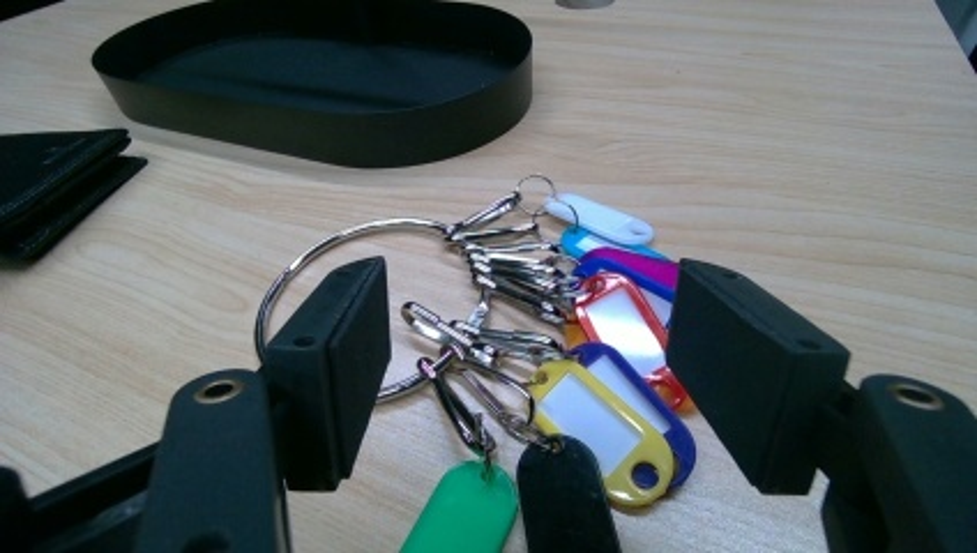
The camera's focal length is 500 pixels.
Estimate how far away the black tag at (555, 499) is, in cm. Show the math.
Real size ≈ 2.1 cm
Edge pixels: (521, 505), (605, 491)
Apparent size = √((605 − 521)² + (505 − 491)²) = 85 px
Distance = focal length × real size ÷ apparent size = 500 × 2.1 ÷ 85 = 12.4 cm
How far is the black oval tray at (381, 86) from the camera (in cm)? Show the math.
Real size ≈ 24.8 cm
Edge pixels: (104, 81), (530, 86)
Apparent size = √((530 − 104)² + (86 − 81)²) = 426 px
Distance = focal length × real size ÷ apparent size = 500 × 24.8 ÷ 426 = 29.1 cm
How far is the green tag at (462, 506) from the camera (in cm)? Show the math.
Real size ≈ 2.3 cm
Edge pixels: (425, 506), (517, 506)
Apparent size = 517 − 425 = 92 px
Distance = focal length × real size ÷ apparent size = 500 × 2.3 ÷ 92 = 12.5 cm
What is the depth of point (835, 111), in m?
0.262
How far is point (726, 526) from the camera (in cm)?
12.3
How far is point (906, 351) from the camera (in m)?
0.155
